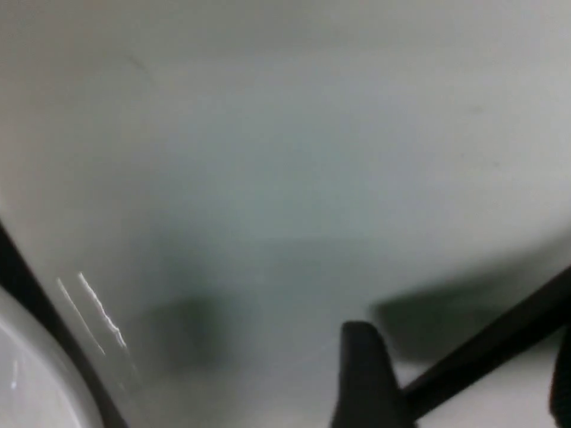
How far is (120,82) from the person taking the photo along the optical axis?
0.273ft

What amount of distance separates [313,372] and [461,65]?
7.6cm

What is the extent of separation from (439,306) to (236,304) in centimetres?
4.1

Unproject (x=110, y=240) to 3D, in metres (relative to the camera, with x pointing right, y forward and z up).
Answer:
(-0.034, 0.104, -0.005)

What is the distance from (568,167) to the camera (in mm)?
86

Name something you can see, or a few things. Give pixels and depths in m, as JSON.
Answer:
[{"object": "chopsticks", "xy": [526, 317], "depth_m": 0.108}]

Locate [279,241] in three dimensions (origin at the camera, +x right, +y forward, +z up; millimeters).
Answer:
(-1, 100, -5)

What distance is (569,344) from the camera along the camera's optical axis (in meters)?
0.104

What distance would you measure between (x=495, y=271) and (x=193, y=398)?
7.8 cm

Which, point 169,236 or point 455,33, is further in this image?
point 169,236

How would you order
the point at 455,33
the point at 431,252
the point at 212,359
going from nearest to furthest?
the point at 455,33 → the point at 431,252 → the point at 212,359

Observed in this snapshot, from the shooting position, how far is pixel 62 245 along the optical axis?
0.107 metres

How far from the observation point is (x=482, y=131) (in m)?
0.083

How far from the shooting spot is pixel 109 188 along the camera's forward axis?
0.316ft

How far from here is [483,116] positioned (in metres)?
0.082

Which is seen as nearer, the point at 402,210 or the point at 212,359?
the point at 402,210

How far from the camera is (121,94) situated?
8.4cm

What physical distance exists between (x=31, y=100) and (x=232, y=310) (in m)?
0.055
